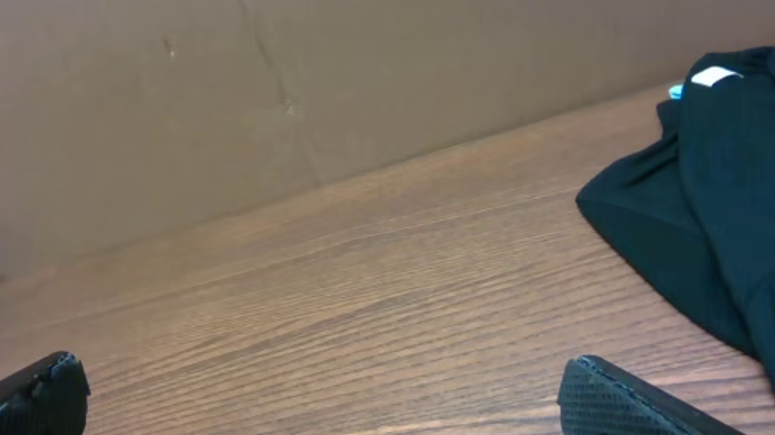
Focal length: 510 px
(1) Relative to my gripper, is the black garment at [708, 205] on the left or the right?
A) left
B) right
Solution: B
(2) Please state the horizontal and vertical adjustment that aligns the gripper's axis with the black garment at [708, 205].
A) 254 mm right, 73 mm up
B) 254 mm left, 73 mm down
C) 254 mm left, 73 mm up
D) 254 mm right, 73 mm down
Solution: D
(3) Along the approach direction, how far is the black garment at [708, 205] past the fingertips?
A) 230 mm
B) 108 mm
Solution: A
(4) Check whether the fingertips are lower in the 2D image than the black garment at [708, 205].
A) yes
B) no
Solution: A
